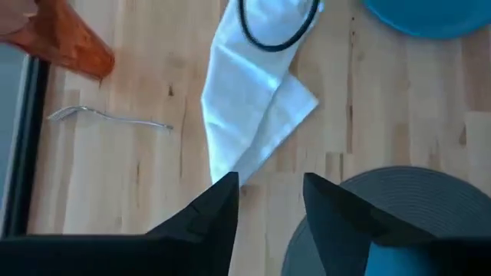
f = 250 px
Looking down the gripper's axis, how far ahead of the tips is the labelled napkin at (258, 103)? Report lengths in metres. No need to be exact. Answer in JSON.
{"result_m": 0.30}

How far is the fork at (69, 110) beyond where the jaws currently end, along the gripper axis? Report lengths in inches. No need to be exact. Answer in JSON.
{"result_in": 12}

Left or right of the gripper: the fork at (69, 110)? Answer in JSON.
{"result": "left"}

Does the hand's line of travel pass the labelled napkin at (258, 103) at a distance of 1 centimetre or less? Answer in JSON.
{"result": false}

